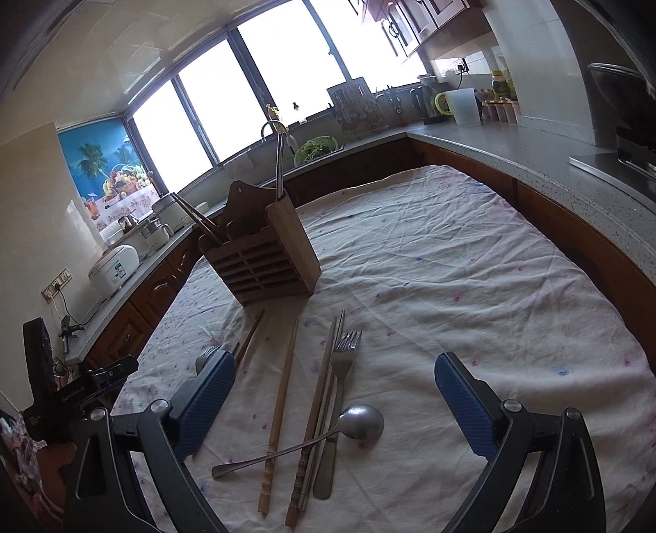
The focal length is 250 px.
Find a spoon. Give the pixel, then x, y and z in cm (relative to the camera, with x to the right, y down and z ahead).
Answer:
(361, 418), at (2.2, 10.6, 17.4)

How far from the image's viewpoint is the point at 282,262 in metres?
0.337

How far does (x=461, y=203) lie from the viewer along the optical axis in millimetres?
393

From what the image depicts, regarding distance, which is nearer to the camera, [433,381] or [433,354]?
[433,381]

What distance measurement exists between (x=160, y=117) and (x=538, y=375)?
284.1cm

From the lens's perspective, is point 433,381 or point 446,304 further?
point 446,304

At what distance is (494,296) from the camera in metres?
0.220

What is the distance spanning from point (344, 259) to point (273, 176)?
1.631 meters

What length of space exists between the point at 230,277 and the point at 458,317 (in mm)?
329

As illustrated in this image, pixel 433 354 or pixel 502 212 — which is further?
pixel 502 212

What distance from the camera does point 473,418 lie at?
0.069 m

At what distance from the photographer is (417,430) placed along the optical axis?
159mm

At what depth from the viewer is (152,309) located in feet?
3.410

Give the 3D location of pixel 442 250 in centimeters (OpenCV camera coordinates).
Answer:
(14.6, -4.1, 31.4)

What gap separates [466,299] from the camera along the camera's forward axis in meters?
0.237

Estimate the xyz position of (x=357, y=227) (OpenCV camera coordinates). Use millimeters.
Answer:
(46, -105, 483)

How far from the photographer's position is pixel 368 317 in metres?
0.280

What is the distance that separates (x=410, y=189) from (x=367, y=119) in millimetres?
1199
